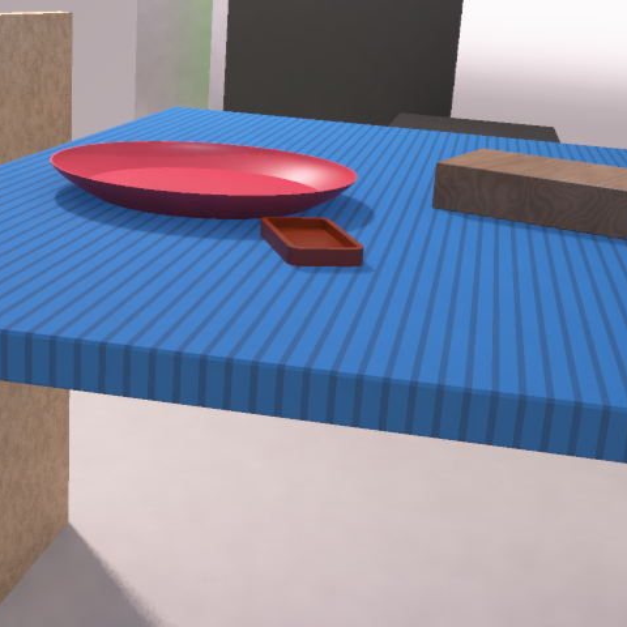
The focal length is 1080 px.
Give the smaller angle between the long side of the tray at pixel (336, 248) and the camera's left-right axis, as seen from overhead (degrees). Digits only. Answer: 75
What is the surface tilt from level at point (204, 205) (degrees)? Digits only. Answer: 37
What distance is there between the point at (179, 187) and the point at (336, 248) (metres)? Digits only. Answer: 0.26
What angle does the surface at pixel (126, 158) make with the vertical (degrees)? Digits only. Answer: 55
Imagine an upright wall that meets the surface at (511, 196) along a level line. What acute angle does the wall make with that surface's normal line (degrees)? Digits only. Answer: 90
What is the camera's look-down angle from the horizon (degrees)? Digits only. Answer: 17
